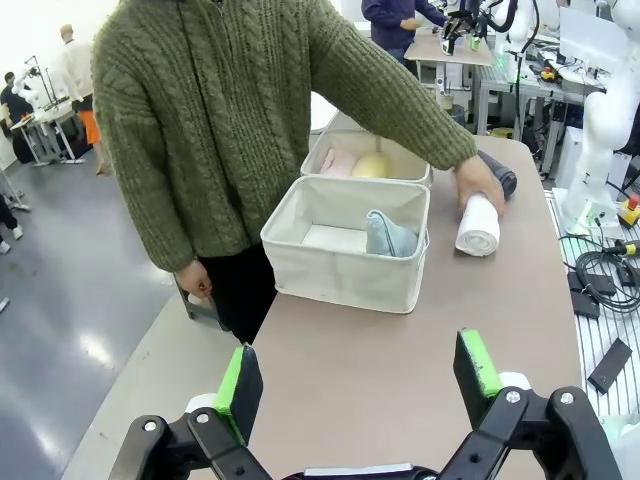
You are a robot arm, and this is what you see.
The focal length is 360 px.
The estimated depth of pixel (538,68) from the camera is one hundred ninety-eight centimetres.
When pixel (36,244) and pixel (373,390) are compared by camera distance, the farther is pixel (36,244).
For pixel (594,456) versus pixel (195,187), closer to the camera is pixel (594,456).
Pixel (256,152) lies at roughly sixty-eight centimetres from the camera.
Pixel (263,73) lies at roughly sixty centimetres from the camera.
